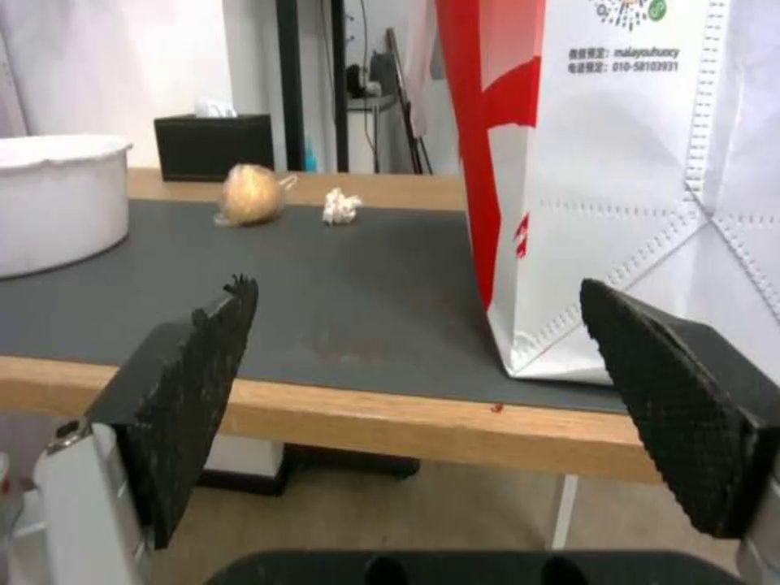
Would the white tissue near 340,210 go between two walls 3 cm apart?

no

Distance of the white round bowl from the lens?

42.7 cm

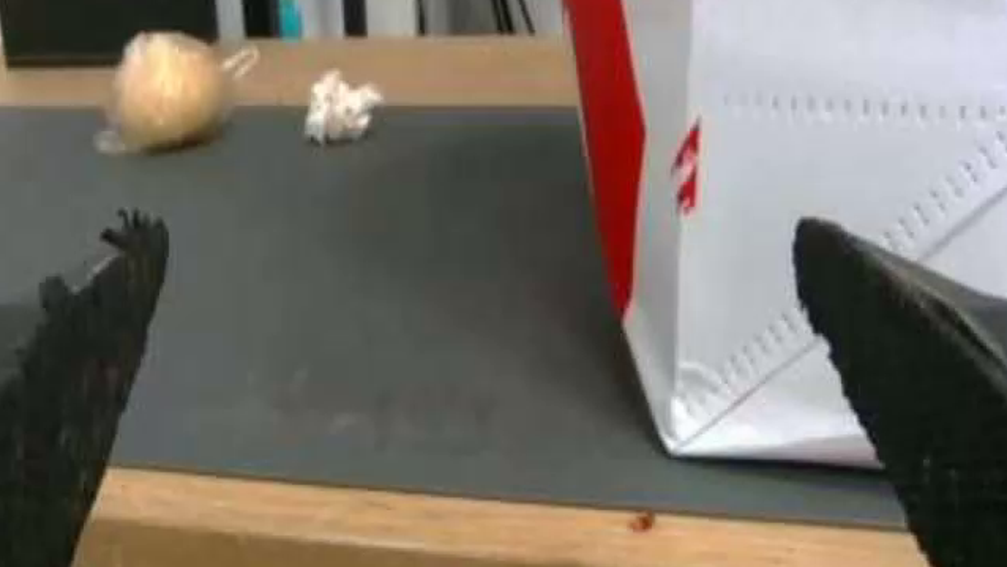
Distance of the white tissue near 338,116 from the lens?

56.8 cm

